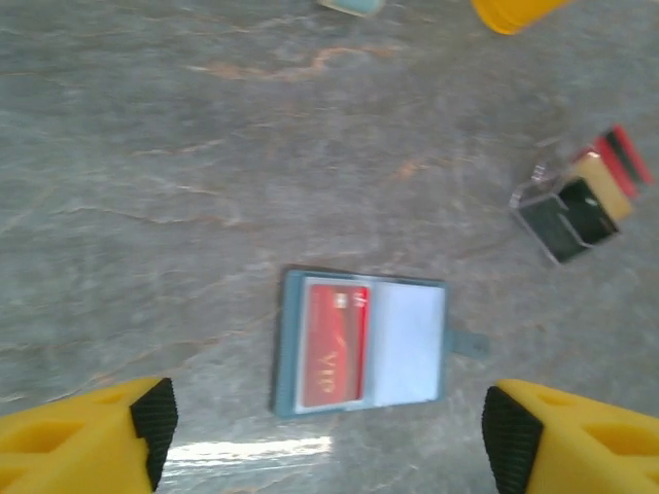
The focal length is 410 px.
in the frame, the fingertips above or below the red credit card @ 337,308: below
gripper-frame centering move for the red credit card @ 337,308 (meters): 0.005 right and 0.098 down
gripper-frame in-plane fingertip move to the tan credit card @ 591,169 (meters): 0.252 right and 0.029 down
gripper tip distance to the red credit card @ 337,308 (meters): 0.205
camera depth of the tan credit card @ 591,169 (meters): 0.388
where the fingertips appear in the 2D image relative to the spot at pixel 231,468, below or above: above
